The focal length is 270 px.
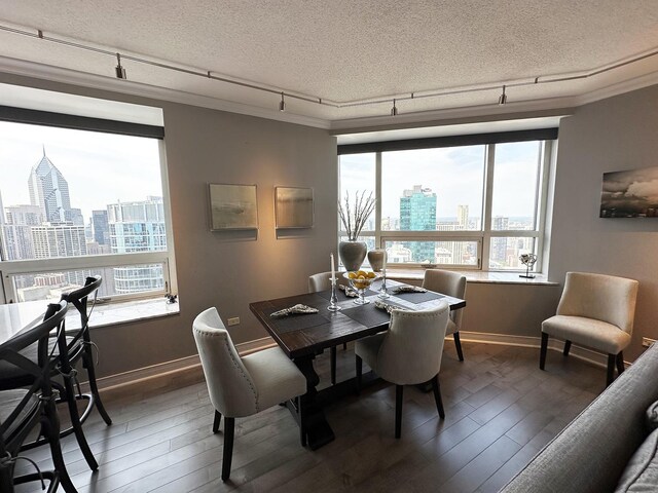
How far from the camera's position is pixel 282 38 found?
68.6 inches

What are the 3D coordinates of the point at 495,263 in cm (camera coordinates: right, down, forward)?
(218, 22, 354)

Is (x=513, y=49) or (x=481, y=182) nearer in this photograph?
(x=513, y=49)

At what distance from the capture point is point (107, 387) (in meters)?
2.37

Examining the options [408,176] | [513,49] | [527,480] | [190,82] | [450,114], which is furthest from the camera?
[408,176]

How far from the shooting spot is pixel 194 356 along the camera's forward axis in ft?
9.01

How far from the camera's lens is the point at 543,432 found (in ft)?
5.97

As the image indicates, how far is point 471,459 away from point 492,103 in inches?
124

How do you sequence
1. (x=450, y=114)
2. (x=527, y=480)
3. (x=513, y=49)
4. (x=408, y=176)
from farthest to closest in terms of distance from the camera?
(x=408, y=176)
(x=450, y=114)
(x=513, y=49)
(x=527, y=480)

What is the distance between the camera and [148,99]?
2.37 metres

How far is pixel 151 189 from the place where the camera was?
9.48ft

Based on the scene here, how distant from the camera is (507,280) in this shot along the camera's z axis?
10.0ft

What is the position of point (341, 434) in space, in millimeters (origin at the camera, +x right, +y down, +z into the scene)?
(88, 1285, 1838)

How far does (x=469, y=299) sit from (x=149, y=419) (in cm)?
327

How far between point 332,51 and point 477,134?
2.25 m

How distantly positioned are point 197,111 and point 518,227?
12.7 feet

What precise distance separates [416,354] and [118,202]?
3.12m

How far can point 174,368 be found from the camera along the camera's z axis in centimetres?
264

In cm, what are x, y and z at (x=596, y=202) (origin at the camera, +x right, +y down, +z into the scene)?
(261, -43, 263)

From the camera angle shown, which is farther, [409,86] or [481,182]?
[481,182]

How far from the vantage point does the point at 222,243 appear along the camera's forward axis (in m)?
2.80

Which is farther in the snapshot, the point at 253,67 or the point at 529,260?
the point at 529,260

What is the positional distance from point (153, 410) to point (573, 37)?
13.0 ft
